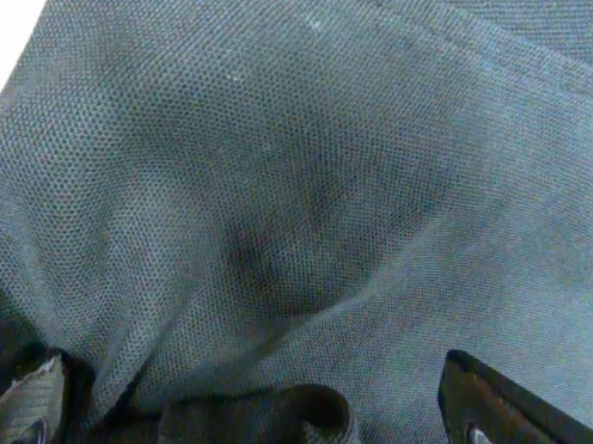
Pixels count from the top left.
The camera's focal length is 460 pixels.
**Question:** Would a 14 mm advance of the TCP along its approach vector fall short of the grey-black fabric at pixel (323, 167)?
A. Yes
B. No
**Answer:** A

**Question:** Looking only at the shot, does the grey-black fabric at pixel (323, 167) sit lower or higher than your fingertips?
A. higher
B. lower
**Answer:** A

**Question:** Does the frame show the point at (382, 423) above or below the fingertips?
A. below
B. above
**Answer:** A

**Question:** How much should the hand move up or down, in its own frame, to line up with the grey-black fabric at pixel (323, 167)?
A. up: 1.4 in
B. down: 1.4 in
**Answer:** A

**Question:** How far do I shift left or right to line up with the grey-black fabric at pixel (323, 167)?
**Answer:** Right: 0.6 in

